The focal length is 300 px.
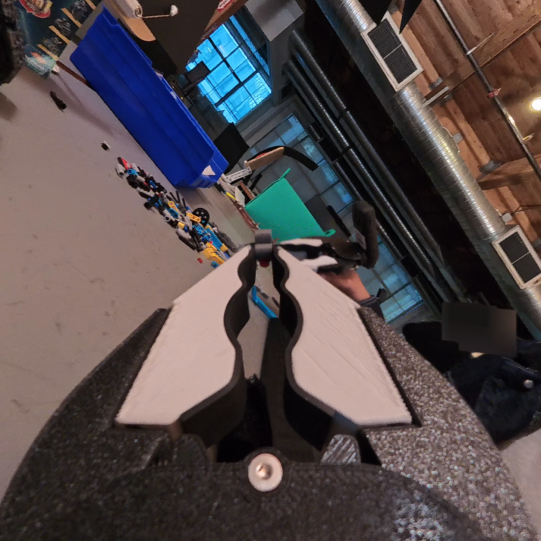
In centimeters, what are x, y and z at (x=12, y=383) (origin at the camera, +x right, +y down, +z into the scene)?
(-10.5, 4.6, 12.0)

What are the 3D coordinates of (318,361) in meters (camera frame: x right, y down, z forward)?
(0.012, 0.024, 0.076)

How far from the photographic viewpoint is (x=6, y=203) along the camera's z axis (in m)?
0.182

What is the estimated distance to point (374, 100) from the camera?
16.015 feet

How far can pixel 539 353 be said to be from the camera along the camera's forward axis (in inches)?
14.50

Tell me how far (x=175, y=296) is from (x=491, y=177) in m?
4.492

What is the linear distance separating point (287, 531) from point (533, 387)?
16.93 inches

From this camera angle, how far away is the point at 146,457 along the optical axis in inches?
2.21

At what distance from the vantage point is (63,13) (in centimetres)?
33.7

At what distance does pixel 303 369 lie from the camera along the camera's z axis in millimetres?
75

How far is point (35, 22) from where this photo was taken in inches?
12.68

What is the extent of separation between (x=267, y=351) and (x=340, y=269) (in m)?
0.191

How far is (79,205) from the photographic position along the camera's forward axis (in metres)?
0.249

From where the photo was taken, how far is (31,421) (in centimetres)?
11.7

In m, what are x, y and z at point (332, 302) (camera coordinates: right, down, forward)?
(0.020, 0.011, 0.097)

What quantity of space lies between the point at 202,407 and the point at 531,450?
1.224 ft

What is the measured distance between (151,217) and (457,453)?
14.71 inches
